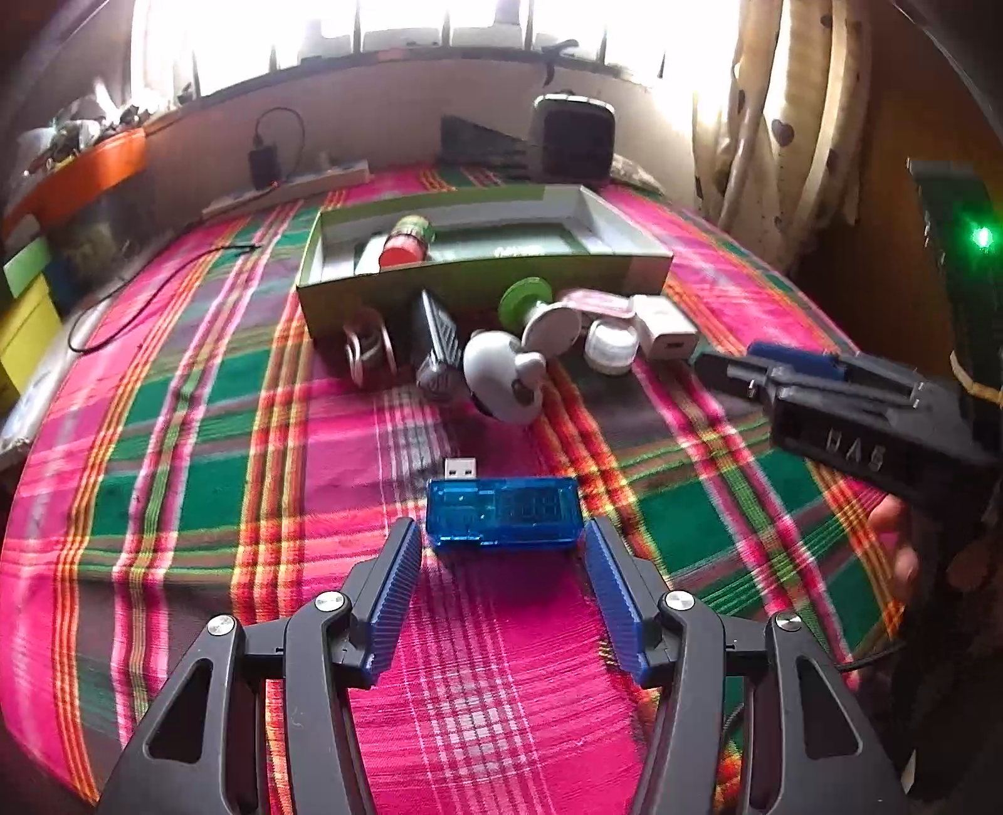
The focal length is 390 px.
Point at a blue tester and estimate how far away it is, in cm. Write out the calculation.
Position in the image: (527, 513)
Edge pixels: (426, 513), (581, 512)
Size in the image = √((581 - 426)² + (513 - 512)²) = 155 px
Actual size ≈ 5.3 cm
Depth = focal length · actual size / size in the image = 390 · 5.3 / 155 = 13.3 cm
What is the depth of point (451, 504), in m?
0.128
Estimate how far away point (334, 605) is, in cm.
7.2
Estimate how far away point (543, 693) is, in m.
0.099
